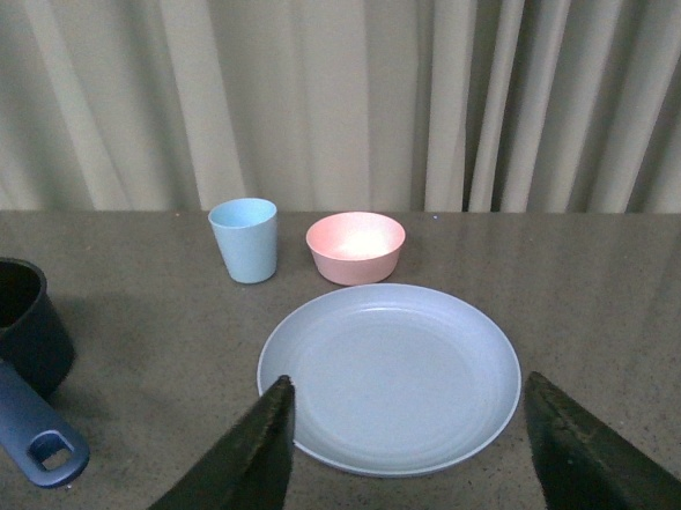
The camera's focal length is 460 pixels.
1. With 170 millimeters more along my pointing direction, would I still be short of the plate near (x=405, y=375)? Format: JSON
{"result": true}
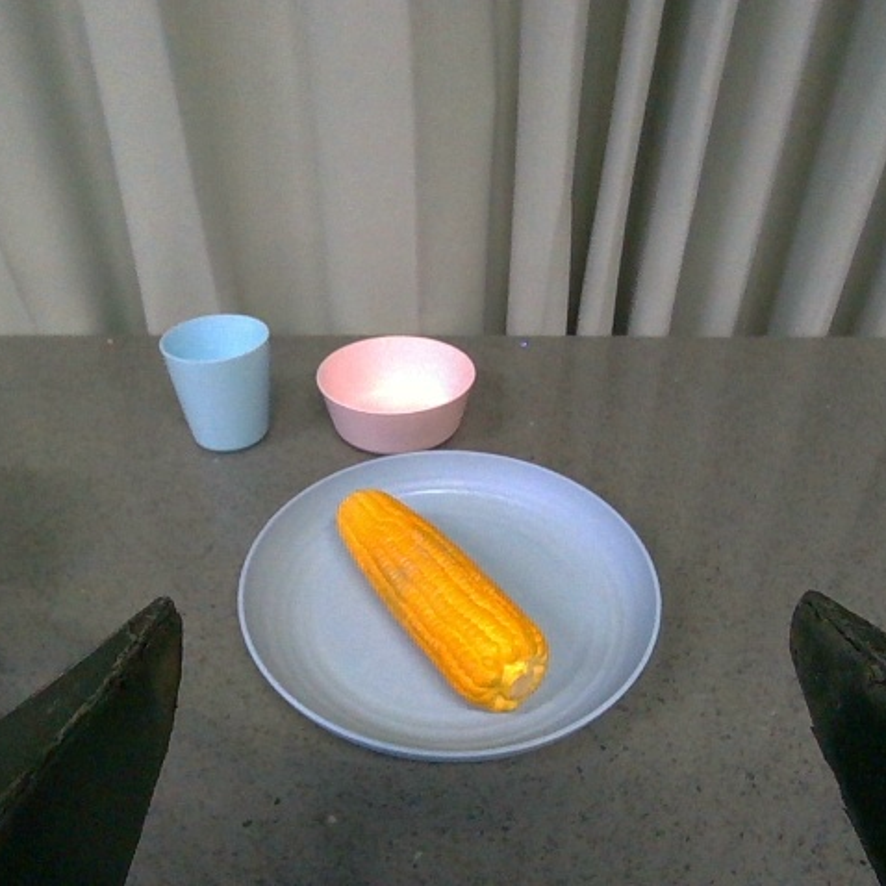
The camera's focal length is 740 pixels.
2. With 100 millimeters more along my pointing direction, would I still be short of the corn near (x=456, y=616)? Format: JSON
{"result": true}
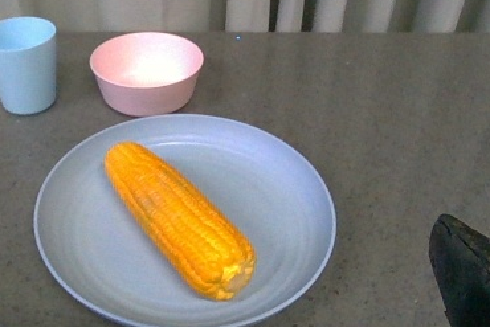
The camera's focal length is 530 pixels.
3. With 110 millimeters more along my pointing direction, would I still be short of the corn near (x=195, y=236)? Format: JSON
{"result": true}
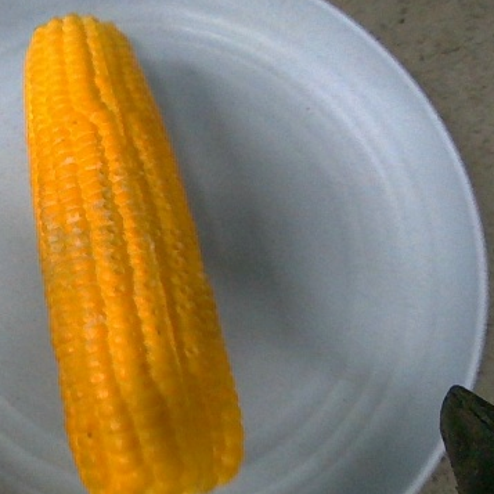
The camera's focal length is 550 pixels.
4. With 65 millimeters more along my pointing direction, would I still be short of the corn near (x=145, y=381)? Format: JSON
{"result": false}
